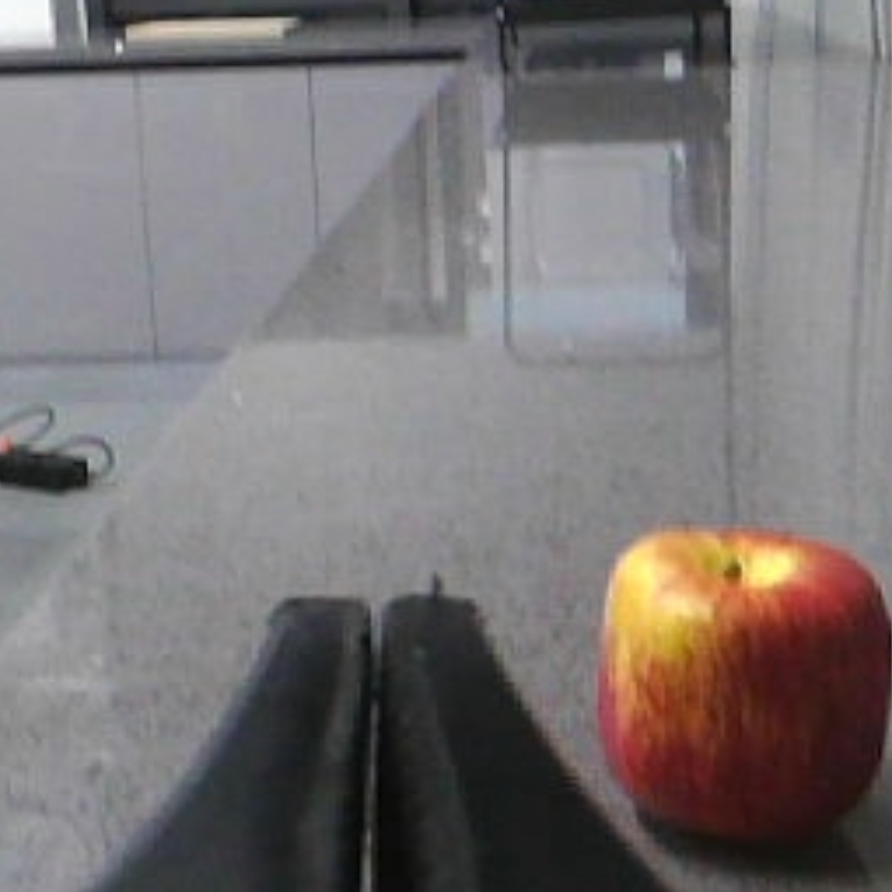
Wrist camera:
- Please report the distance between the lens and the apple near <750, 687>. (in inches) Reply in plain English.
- The depth of the apple near <750, 687> is 15 in.
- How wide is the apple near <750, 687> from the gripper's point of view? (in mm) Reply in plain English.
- The real-world width of the apple near <750, 687> is close to 66 mm.
